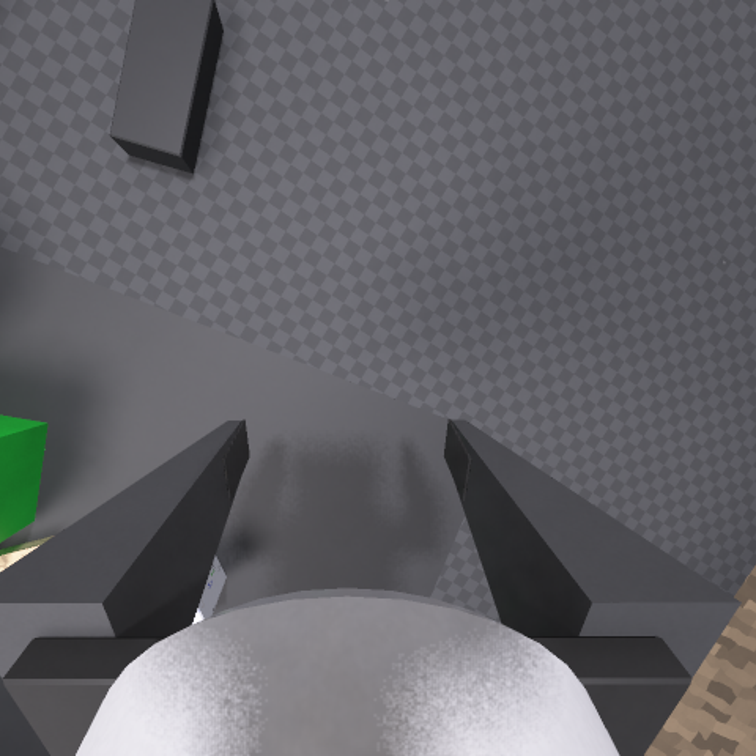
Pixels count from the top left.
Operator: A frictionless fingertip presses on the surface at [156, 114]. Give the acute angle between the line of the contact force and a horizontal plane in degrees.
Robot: 90
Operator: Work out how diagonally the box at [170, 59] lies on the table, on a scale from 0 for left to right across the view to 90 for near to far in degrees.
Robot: 75
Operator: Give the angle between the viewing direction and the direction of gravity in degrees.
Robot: 11
